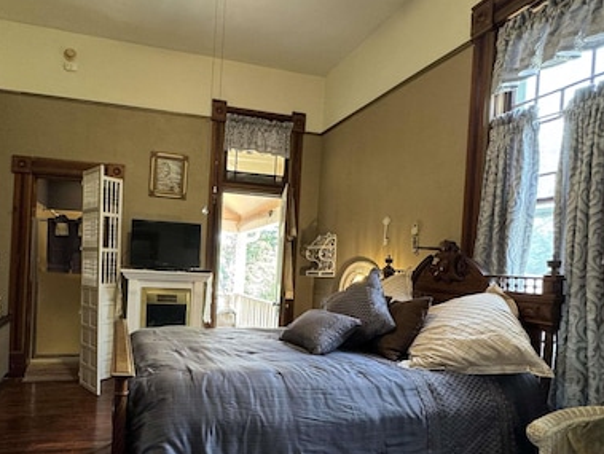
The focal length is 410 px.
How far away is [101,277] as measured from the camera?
3.64 m

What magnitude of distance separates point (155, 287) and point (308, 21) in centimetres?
288

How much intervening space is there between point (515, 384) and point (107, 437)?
8.00 ft

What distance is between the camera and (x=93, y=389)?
11.1ft

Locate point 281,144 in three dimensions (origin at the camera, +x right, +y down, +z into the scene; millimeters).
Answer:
(-301, -926, 4953)

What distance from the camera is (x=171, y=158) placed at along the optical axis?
4.41 metres

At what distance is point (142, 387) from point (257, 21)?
3578mm

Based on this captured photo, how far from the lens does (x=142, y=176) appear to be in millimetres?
4271

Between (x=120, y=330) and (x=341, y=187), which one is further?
(x=341, y=187)

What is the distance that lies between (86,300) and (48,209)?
165cm

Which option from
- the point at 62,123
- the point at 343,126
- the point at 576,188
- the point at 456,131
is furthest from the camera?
the point at 343,126

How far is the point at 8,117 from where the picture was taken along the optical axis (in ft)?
12.4

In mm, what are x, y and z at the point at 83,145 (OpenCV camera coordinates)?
(-2284, -840, 4054)

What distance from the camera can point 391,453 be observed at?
5.43 ft

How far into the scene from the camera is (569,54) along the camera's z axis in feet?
8.50

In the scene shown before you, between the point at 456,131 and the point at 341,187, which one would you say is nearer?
the point at 456,131

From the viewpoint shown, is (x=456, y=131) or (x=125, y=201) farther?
(x=125, y=201)

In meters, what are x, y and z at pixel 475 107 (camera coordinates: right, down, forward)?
(1.07, -0.75, 3.07)

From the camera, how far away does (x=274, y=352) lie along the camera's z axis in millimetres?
2121

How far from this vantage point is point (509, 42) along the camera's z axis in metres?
2.92

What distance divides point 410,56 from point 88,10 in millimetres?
2833

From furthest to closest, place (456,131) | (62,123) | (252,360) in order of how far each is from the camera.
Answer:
(62,123)
(456,131)
(252,360)

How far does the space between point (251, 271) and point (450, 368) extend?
15.4 feet
